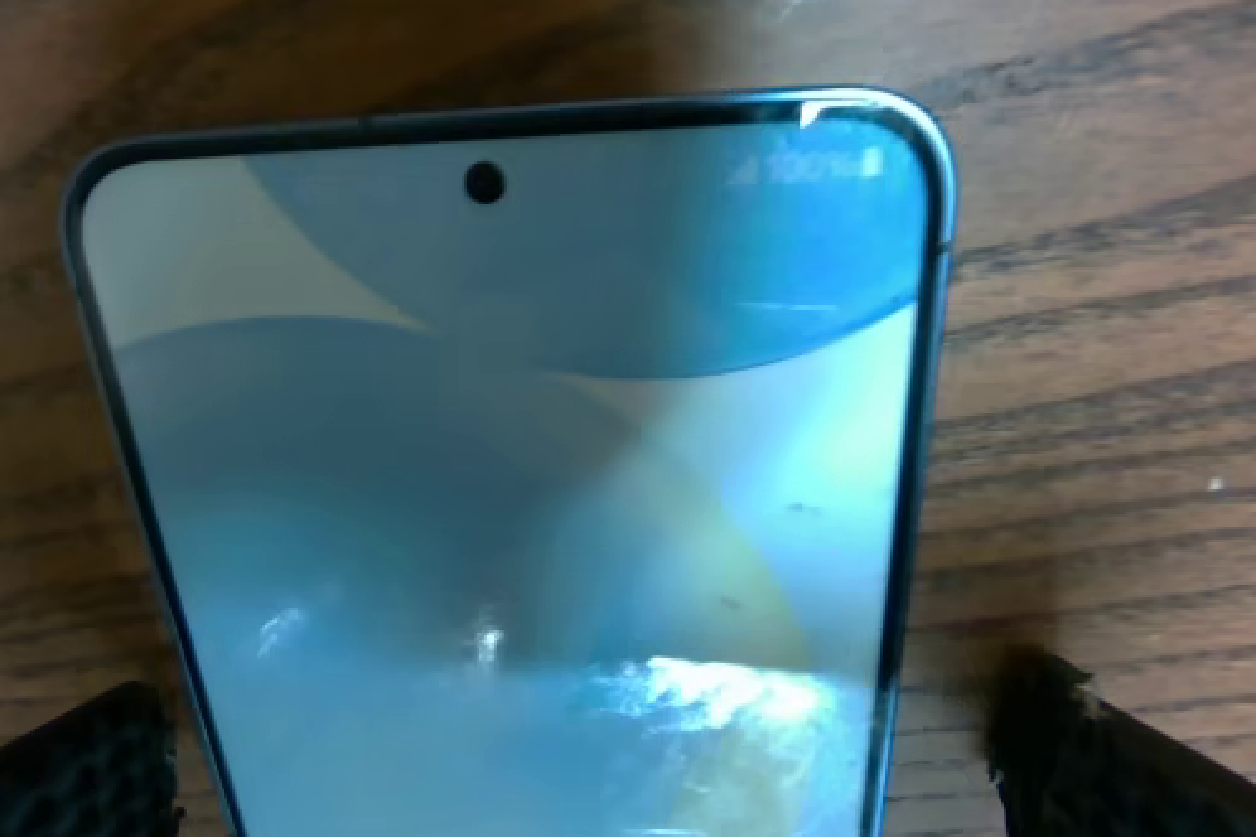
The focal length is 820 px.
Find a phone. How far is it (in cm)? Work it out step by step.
Position in the image: (513, 349)
Endpoints: (132, 489), (919, 489)
Size in the image = 919 − 132 = 787 px
True size ≈ 7.9 cm
Depth = focal length × true size / size in the image = 820 × 7.9 / 787 = 8.2 cm
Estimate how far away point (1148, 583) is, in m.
0.09
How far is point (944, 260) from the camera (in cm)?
7.5
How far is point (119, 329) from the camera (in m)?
0.08
